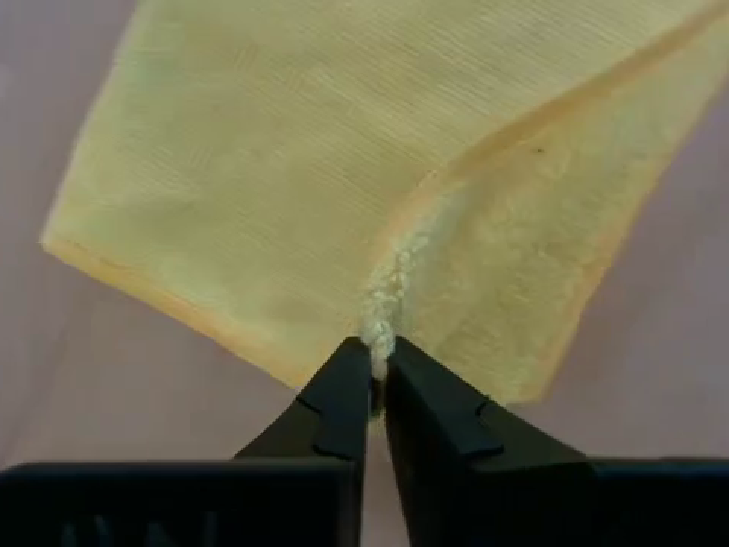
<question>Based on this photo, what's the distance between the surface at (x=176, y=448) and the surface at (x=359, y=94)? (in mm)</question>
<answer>118</answer>
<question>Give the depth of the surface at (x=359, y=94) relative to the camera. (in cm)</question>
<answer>13.2</answer>
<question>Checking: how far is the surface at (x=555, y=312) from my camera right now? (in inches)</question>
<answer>5.5</answer>
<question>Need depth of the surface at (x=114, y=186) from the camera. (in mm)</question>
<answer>135</answer>
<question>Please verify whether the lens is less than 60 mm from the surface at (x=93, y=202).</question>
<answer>No.</answer>
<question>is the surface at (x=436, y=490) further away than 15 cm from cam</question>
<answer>No.</answer>
